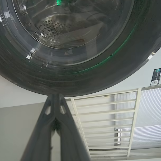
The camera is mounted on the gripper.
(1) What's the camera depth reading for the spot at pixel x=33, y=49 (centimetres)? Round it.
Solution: roughly 38 centimetres
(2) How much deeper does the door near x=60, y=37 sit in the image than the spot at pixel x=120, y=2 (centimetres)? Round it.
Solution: roughly 6 centimetres
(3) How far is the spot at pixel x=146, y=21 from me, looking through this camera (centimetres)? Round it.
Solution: roughly 32 centimetres
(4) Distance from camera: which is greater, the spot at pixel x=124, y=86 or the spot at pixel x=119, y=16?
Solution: the spot at pixel x=124, y=86
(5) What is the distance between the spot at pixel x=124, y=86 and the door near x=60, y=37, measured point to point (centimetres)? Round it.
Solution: roughly 27 centimetres
